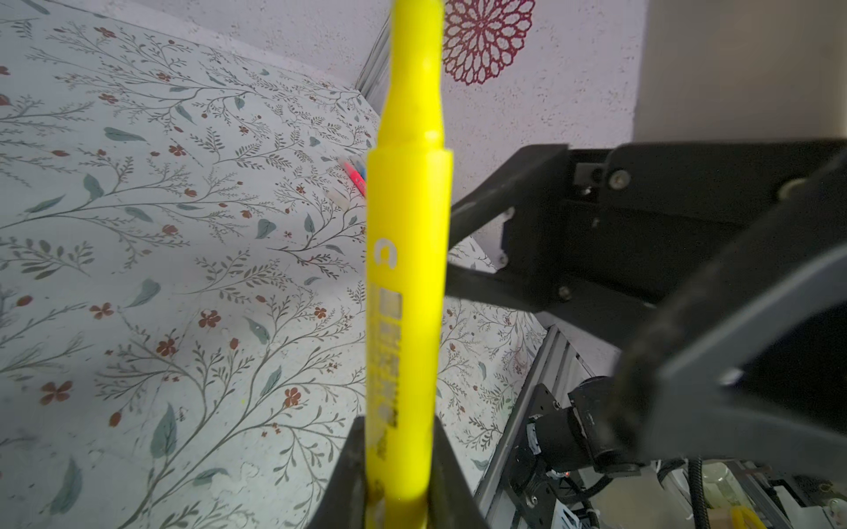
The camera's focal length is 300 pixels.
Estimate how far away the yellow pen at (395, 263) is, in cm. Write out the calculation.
True size ≈ 1.4 cm
Endpoints: (367, 263), (446, 265)
Apparent size = sqrt((446 - 367)^2 + (265 - 263)^2) = 79 px
Distance from the camera = focal length * true size / apparent size = 300 * 1.4 / 79 = 5.3 cm
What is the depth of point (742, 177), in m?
0.078
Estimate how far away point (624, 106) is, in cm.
51.3
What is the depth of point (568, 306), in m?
0.128
